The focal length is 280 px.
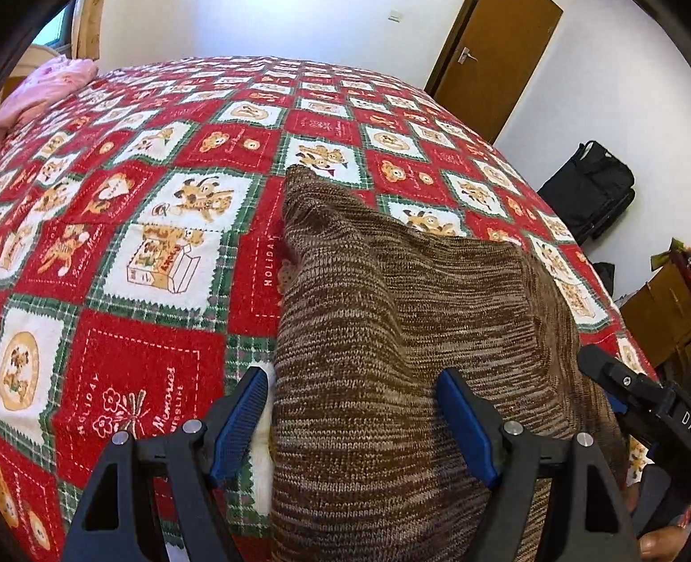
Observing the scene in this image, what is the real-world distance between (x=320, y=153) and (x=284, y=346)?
0.702ft

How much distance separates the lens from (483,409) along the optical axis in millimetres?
77

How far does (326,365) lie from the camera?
3.45 inches

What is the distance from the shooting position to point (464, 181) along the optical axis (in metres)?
0.30

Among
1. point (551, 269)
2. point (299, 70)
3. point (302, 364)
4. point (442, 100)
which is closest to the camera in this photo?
point (302, 364)

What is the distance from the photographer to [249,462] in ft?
0.28

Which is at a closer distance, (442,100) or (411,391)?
(411,391)

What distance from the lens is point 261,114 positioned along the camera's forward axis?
0.28 metres

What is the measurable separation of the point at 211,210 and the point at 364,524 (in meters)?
0.19

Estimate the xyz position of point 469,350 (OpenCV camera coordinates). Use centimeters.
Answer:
(6.2, 3.4, 12.4)

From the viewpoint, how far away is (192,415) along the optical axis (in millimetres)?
90

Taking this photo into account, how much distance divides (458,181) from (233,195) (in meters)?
0.25

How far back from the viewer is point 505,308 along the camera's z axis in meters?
0.14

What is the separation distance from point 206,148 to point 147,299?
0.17 m

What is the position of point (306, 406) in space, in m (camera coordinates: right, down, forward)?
(-0.013, 0.041, 0.082)

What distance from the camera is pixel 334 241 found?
0.12 meters

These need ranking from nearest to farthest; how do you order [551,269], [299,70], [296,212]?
[296,212], [551,269], [299,70]

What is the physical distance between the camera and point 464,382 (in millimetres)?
93

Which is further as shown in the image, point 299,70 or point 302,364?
point 299,70

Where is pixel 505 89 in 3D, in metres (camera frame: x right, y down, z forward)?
(1.316, -1.640, 1.584)

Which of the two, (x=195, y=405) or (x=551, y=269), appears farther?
(x=551, y=269)

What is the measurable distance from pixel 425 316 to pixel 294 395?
74 mm

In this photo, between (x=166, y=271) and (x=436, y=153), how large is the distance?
0.35 m
